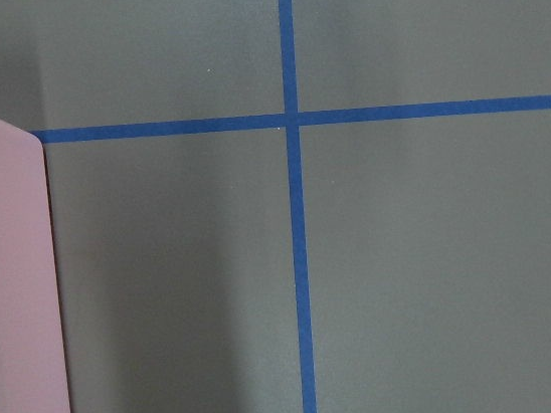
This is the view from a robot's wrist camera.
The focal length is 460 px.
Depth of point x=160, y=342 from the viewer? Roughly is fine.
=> Around 35 centimeters.
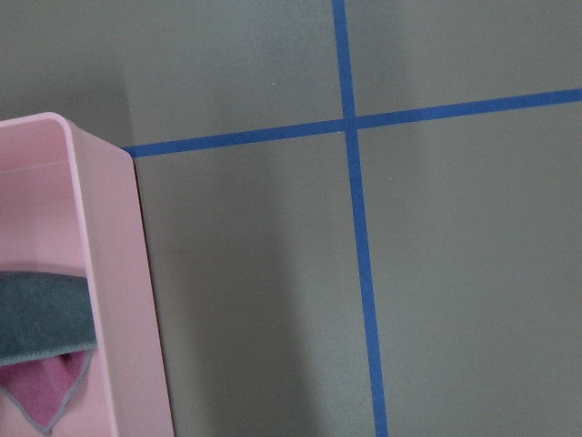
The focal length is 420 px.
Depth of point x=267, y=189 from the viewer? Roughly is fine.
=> Around 36 centimeters.
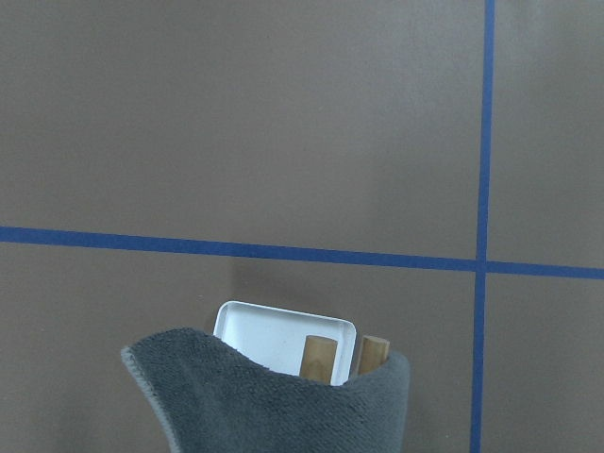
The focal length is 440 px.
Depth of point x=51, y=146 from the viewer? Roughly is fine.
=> Around 29 centimeters.
